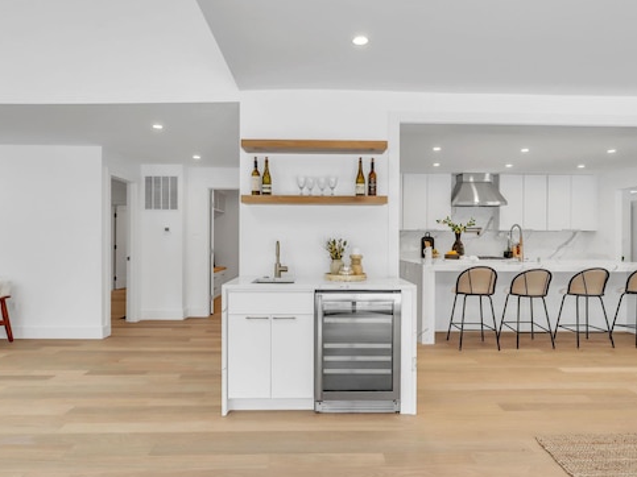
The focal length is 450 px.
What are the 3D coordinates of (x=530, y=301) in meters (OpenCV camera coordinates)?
(2.56, 0.75, 5.45)

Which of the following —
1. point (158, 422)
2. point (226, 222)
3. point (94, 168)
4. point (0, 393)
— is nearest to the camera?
point (158, 422)

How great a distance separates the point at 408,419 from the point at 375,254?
1.29m

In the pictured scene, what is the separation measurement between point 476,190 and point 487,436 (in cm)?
529

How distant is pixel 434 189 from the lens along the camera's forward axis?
25.8 feet

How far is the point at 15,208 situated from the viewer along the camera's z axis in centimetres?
553

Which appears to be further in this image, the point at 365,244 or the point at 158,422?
the point at 365,244

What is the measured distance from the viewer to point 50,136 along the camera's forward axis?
498 cm

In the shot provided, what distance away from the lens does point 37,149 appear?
18.1 ft

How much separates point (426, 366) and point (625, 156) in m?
4.46

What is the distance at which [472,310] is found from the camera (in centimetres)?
574

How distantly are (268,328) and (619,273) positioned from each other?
4847mm

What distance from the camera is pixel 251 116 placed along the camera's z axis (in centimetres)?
373

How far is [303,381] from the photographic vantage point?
3.18m

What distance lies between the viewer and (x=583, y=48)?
2920 millimetres

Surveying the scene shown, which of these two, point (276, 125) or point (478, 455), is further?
point (276, 125)

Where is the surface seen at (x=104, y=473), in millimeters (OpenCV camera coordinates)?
(-1123, 1237, 2384)

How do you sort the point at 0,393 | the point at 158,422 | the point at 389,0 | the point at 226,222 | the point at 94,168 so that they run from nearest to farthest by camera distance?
the point at 389,0, the point at 158,422, the point at 0,393, the point at 94,168, the point at 226,222

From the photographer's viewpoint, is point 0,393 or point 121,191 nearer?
point 0,393

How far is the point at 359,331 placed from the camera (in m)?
3.15

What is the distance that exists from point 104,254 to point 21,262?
98 cm

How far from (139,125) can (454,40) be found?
312cm

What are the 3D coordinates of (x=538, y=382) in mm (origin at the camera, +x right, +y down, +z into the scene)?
(1869, 1225, 3845)
